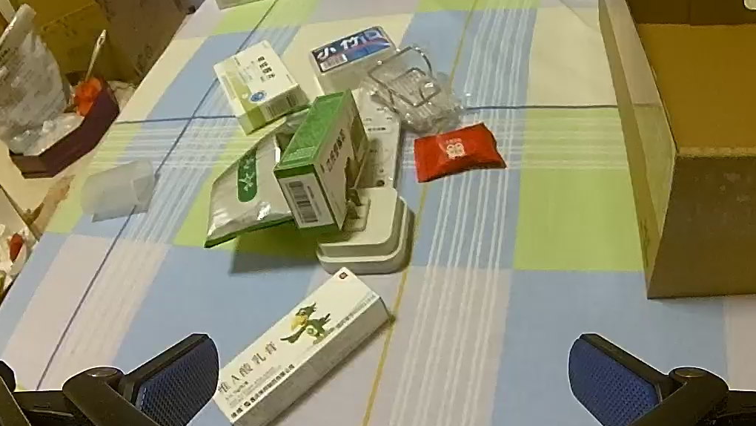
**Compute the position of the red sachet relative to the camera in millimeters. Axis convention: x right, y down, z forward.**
(62, -46, 441)

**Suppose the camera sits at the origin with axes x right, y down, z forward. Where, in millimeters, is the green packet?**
(-105, -5, 408)

